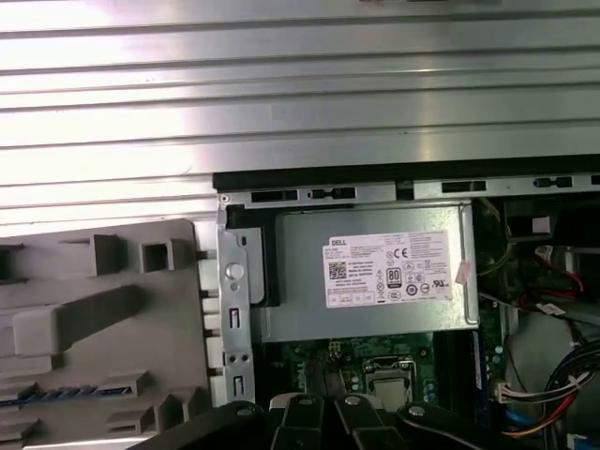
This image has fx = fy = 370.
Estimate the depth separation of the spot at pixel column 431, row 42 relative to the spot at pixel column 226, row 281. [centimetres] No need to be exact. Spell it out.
eighteen centimetres
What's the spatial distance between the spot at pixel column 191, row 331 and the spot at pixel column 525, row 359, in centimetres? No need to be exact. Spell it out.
thirty-four centimetres
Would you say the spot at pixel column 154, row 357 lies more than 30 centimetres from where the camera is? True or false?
true
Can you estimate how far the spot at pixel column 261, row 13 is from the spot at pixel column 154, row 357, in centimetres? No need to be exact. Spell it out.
thirty-seven centimetres
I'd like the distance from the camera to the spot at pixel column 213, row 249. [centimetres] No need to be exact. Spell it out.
thirty-eight centimetres
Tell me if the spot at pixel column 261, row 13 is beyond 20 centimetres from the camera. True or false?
true
